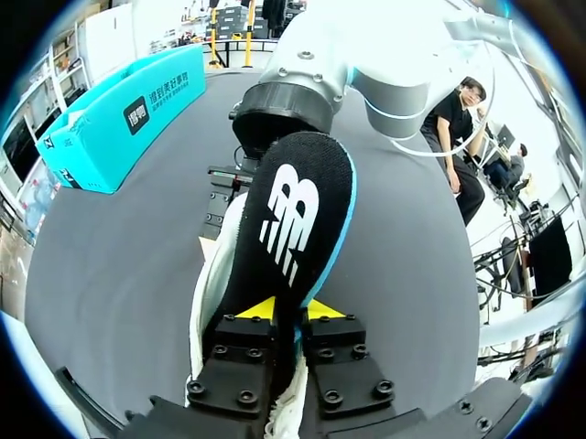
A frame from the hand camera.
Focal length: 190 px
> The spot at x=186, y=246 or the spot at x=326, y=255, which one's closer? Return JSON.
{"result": "spot at x=326, y=255"}
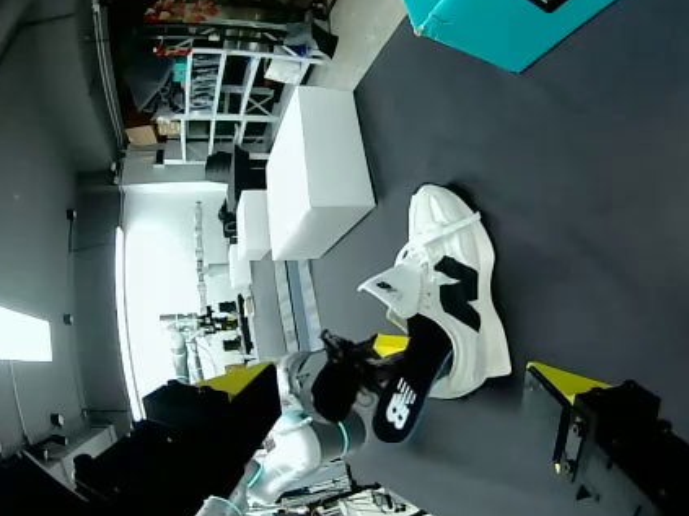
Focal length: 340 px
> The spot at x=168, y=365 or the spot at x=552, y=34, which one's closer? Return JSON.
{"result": "spot at x=552, y=34"}
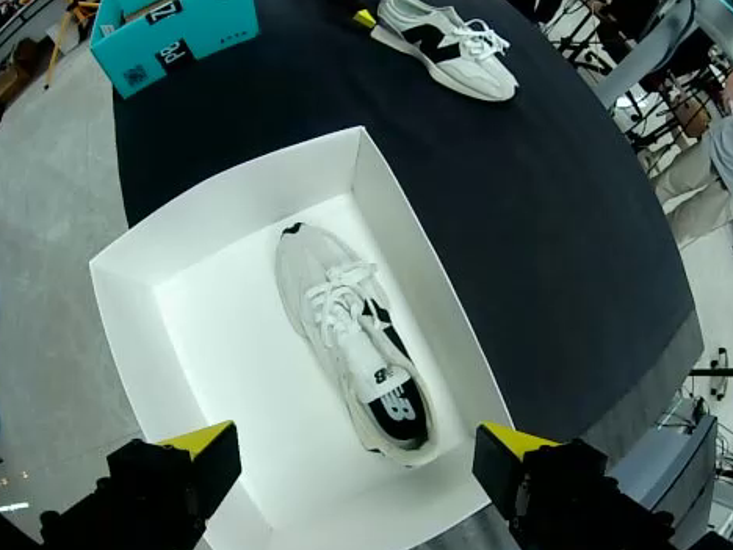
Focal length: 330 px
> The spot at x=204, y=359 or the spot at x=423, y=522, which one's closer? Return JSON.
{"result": "spot at x=423, y=522"}
